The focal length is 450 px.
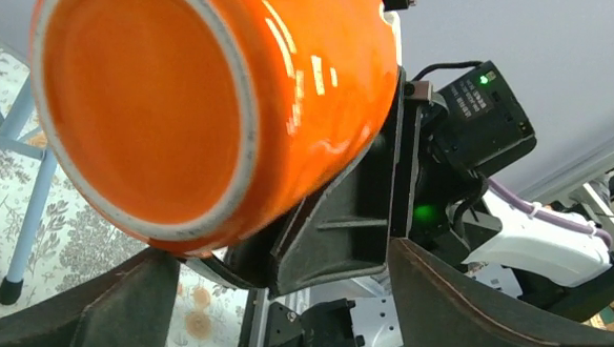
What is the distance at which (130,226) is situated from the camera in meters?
0.12

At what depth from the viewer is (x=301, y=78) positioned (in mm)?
99

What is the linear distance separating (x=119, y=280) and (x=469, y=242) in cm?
30.3

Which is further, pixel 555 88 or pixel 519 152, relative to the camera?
pixel 555 88

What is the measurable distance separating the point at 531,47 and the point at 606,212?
47.1 cm

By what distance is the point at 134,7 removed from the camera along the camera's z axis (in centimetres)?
10.1

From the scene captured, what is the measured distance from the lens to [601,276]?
0.45 meters

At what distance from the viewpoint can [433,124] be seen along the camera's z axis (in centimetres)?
28.8

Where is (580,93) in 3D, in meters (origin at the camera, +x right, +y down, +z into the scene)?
(0.426, -0.125, 0.715)

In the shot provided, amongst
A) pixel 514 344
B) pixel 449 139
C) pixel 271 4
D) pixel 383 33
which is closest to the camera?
pixel 514 344

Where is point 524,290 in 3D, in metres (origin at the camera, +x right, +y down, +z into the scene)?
(0.241, 0.131, 0.504)

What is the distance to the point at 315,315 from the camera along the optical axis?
1.841ft

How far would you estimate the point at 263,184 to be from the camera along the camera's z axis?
10.2 cm

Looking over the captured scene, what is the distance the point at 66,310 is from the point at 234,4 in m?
0.07

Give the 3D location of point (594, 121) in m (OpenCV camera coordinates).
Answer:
(0.467, -0.084, 0.746)

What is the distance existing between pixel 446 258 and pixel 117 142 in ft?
0.92

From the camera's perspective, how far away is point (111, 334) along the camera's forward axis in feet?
0.30

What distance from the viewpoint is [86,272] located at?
505 mm

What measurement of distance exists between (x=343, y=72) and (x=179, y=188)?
51 mm

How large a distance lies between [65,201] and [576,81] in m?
0.74

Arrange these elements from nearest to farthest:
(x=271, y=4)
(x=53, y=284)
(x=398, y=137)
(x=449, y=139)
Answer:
(x=271, y=4)
(x=398, y=137)
(x=449, y=139)
(x=53, y=284)

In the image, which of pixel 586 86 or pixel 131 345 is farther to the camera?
pixel 586 86

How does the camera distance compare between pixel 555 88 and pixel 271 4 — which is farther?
pixel 555 88
